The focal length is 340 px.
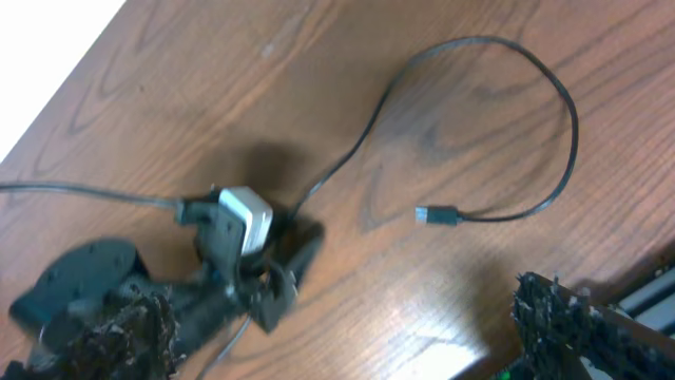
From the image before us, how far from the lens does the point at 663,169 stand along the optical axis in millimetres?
271

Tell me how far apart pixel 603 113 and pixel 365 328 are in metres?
0.292

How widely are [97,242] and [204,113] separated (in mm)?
271

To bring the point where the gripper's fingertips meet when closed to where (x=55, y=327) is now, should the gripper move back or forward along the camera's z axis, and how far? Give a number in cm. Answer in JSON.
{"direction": "forward", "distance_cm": 9.4}

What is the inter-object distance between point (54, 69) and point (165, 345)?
706 millimetres

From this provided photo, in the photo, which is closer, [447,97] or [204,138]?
[447,97]

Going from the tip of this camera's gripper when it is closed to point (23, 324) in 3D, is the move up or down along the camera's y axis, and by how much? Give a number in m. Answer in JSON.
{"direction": "down", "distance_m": 0.042}

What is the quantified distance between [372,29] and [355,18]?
0.027m

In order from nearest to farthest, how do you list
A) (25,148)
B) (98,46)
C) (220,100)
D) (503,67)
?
(503,67)
(220,100)
(98,46)
(25,148)

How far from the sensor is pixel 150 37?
1.752 ft

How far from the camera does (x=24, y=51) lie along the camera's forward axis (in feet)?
1.787

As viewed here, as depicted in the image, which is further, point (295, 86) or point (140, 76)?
point (140, 76)

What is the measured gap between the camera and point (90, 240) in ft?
1.730

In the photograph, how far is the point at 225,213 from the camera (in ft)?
0.840

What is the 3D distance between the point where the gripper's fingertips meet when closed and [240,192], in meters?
0.195

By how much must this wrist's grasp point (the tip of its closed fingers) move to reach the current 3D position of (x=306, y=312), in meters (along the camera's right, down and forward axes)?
(-0.030, 0.101, 0.278)

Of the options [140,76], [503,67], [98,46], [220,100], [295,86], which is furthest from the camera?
[98,46]

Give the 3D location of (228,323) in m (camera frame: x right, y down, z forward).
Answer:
(-0.089, 0.113, 0.286)

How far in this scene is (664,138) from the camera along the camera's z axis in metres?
0.273

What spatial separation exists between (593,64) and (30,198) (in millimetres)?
840

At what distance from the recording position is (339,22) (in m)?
0.404

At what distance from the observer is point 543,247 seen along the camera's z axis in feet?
0.969

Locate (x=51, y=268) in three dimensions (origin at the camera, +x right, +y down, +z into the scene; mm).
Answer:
(-182, 52, 218)

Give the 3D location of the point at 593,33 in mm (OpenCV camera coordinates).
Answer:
(230, -138, 301)

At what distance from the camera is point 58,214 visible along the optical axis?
0.567m

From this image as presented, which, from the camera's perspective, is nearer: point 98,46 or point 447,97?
point 447,97

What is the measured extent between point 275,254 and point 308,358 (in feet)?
0.383
